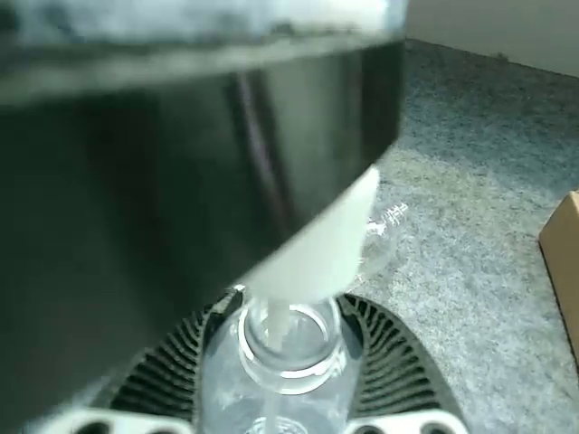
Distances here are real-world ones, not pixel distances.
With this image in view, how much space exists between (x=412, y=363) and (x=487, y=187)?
0.739 ft

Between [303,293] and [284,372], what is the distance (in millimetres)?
29

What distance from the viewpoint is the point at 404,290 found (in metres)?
0.23

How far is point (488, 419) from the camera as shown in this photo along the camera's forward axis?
0.18 meters

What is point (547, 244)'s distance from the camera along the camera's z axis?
0.24m

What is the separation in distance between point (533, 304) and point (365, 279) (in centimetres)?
9.2

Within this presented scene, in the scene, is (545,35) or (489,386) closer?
(489,386)

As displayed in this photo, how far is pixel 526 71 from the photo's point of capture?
38.1 cm

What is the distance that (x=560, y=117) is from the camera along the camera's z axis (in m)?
0.34

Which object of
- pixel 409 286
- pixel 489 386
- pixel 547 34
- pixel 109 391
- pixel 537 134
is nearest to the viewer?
pixel 109 391

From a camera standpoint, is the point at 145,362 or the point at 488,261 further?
the point at 488,261

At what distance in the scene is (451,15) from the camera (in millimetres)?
388

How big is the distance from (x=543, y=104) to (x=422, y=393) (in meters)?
0.35

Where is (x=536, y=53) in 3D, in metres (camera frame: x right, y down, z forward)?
(0.220, -0.153, 0.380)

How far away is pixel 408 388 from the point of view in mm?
84

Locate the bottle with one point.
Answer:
(285, 363)

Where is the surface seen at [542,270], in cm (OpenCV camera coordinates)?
(14.1, 3.1, 23.9)

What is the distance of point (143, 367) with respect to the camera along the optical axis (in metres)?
0.09
